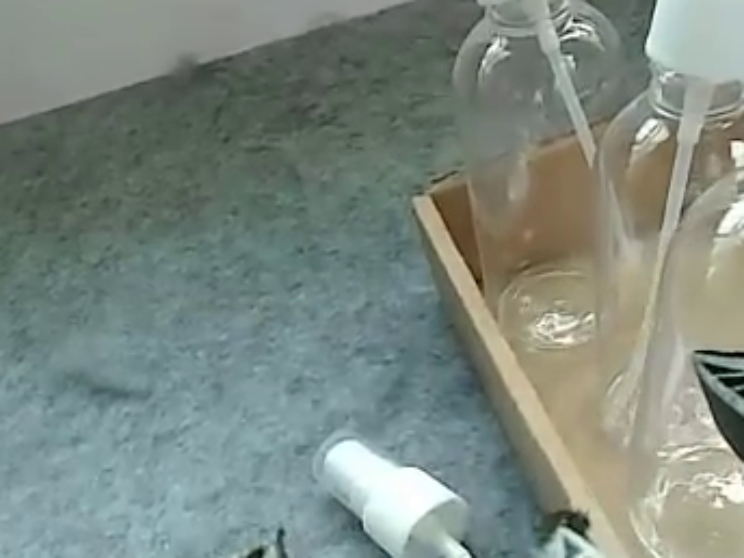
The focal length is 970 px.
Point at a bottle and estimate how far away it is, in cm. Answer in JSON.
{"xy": [535, 78], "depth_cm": 22.5}
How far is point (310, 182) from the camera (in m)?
0.364
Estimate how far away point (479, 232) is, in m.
0.274
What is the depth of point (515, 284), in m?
0.293
